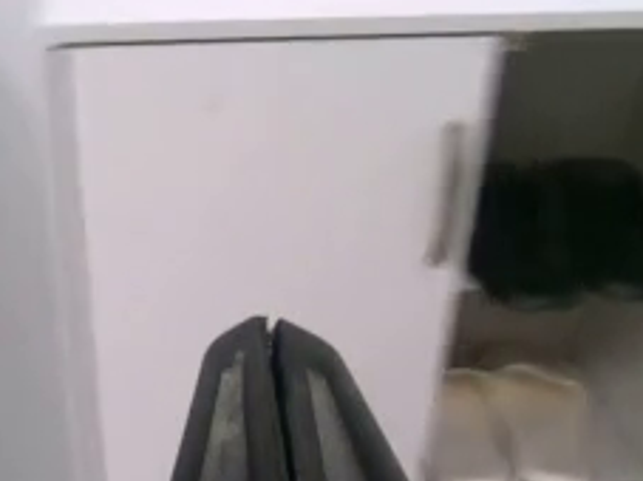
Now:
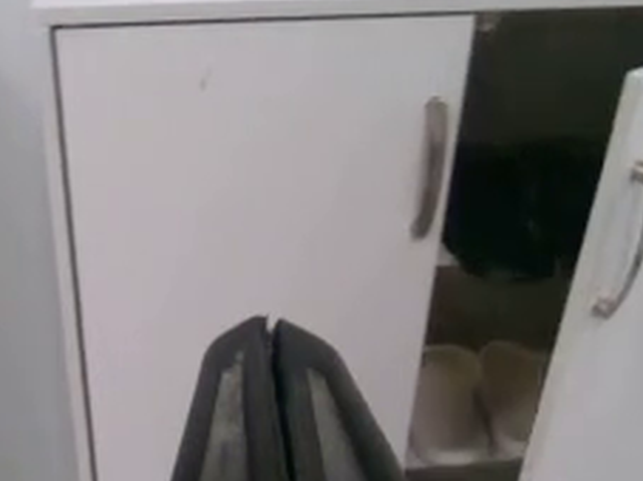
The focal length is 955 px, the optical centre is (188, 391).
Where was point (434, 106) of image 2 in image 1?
[452, 128]
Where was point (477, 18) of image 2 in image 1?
[500, 38]
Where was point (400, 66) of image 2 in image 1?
[415, 88]
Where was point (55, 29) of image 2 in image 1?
[63, 47]
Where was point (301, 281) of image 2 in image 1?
[314, 301]
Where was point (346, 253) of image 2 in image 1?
[361, 278]
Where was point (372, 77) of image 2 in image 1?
[389, 99]
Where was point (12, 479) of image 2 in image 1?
out of view
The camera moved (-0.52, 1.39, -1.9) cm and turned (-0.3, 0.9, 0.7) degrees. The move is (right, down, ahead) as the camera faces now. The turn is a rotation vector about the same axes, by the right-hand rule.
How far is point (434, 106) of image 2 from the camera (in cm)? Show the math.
In image 1: (452, 128)
Lens distortion: small
With the camera's turn undone = (452, 128) rotated by (0.3, -0.9, -0.7) degrees = (433, 121)
Parallax in y = 121 - 106 = 15 px
Pixels from centre = 121 - 391 = -270 px
Depth = (focal length * move down - pixels from centre * move ahead) / parallax = (955 * 1.39 - (-270) * (-1.9)) / 15 = (1327.45 - 513) / 15 = 814.45 / 15 = 54.3 cm
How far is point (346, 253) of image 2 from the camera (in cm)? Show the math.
In image 1: (361, 278)
Lens distortion: small
With the camera's turn undone = (361, 278) rotated by (0.3, -0.9, -0.7) degrees = (344, 271)
Parallax in y = 271 - 253 = 18 px
Pixels from centre = 271 - 391 = -120 px
Depth = (focal length * move down - pixels from centre * move ahead) / parallax = (955 * 1.39 - (-120) * (-1.9)) / 18 = (1327.45 - 228) / 18 = 1099.45 / 18 = 61.1 cm
